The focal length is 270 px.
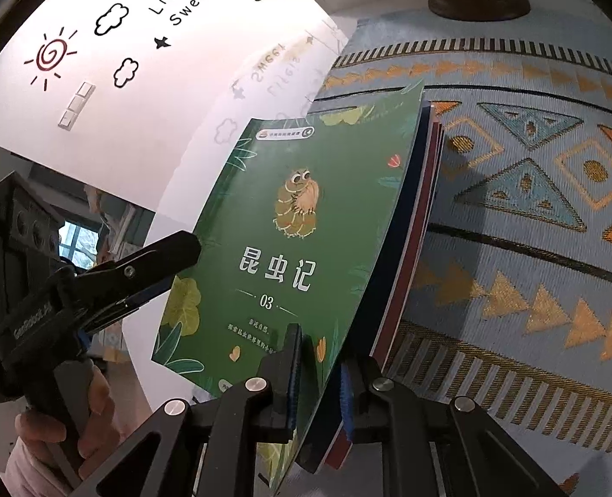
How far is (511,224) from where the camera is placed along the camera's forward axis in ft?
0.38

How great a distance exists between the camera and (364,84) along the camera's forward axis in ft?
0.74

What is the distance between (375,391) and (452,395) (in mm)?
74

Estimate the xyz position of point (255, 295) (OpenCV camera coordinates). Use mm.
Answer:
(-30, 28, 154)

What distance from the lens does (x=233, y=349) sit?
153 millimetres

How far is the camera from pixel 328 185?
14.4 cm

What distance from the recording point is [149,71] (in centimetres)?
97.4

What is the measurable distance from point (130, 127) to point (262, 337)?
1.41 metres

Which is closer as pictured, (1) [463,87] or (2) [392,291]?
(2) [392,291]

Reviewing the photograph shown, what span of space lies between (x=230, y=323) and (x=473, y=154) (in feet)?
0.63

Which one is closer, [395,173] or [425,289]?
[395,173]

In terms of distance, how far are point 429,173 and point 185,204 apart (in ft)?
1.32

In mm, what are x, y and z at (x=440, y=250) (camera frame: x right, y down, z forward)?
(77, 0, 138)

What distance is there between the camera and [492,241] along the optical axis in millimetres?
120

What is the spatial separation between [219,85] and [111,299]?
1.56 meters

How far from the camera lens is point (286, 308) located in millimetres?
137

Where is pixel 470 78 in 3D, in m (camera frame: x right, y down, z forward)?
(0.132, -0.143, 0.152)

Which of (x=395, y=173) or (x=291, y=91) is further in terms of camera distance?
(x=291, y=91)

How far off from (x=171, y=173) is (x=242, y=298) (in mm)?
1369

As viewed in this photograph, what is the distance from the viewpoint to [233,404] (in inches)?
2.50

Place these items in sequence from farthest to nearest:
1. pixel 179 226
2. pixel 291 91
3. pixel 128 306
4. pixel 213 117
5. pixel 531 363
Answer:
1. pixel 213 117
2. pixel 179 226
3. pixel 291 91
4. pixel 128 306
5. pixel 531 363

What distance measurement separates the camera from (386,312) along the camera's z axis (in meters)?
0.11

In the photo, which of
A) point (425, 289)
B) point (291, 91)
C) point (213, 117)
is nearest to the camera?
point (425, 289)
